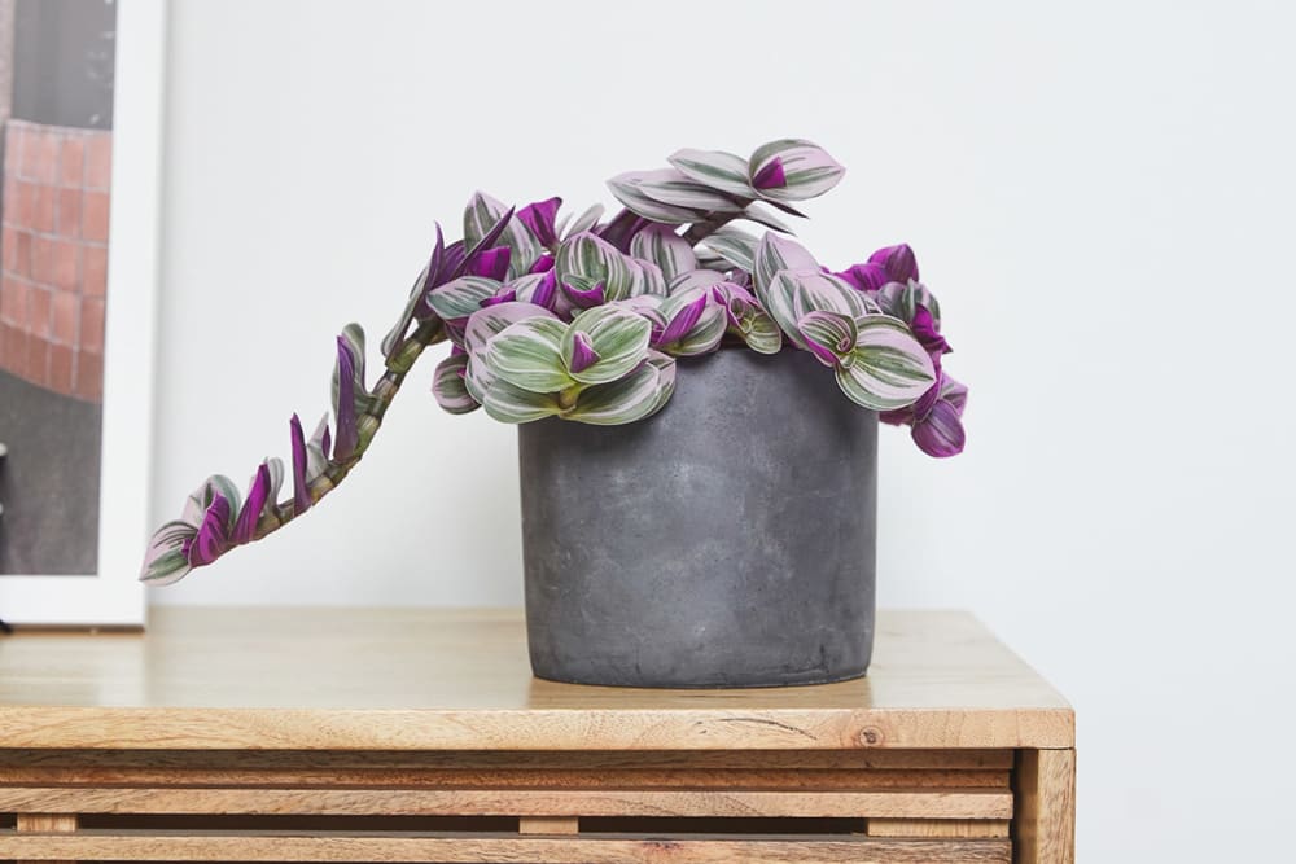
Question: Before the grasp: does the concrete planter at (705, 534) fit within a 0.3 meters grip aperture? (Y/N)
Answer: Y

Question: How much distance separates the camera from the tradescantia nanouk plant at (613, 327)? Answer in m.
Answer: 0.787

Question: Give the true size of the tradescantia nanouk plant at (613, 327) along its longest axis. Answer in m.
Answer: 0.329

